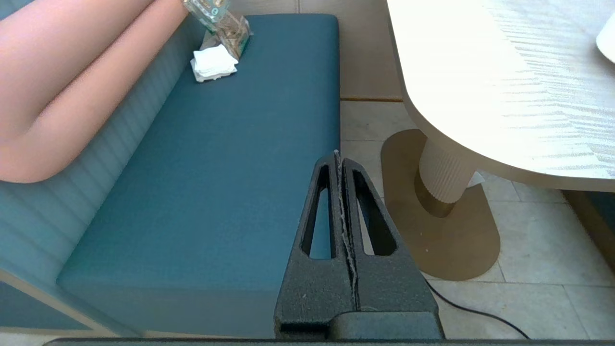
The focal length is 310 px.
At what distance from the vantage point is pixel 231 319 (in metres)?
0.702

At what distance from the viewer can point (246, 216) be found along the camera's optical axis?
2.202 feet

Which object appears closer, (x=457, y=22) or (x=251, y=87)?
(x=457, y=22)

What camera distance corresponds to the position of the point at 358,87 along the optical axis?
5.742ft

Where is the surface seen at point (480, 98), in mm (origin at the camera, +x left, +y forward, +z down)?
(-231, 419, -105)

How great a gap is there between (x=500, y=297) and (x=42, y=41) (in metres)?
1.372

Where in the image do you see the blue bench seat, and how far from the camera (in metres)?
[216, 168], 0.768 metres

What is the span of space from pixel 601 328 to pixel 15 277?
1.534 metres

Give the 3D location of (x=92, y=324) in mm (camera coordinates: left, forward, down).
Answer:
(539, 752, 368)

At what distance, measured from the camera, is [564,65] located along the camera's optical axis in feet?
1.539

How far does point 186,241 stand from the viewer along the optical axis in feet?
2.091

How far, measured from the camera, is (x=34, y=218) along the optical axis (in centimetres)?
56.2

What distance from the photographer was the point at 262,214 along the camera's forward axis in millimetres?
671

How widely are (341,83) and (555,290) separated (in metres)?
1.322

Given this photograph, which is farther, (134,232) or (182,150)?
(182,150)

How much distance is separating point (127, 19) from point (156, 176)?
37.8 centimetres

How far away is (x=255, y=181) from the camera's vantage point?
73.4cm

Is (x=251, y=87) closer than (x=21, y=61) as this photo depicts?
No
